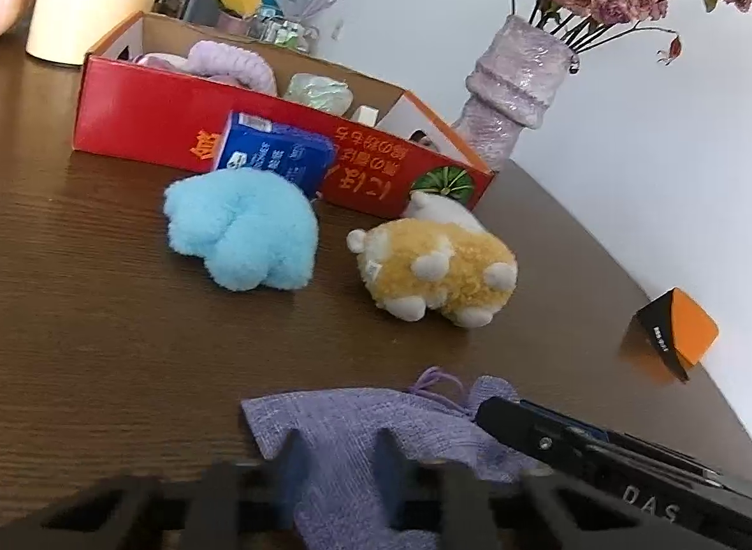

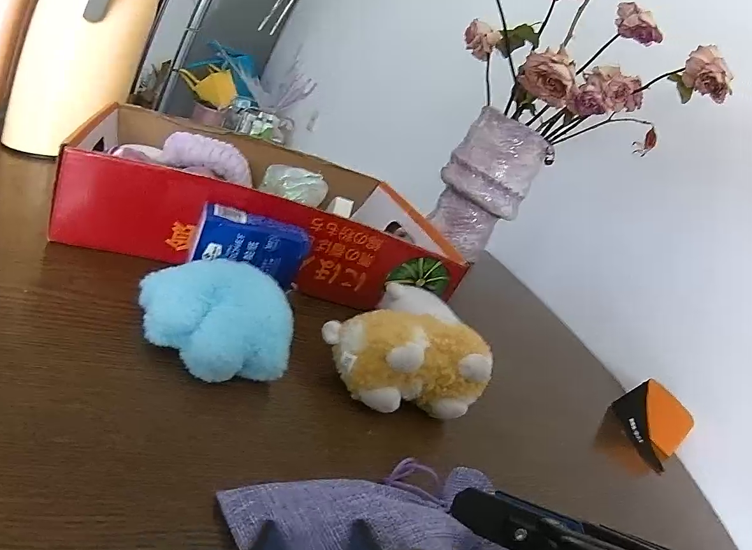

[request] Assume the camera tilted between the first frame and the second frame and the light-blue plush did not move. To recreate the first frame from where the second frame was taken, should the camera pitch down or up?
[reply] down
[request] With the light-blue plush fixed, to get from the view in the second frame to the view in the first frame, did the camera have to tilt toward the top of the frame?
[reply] no
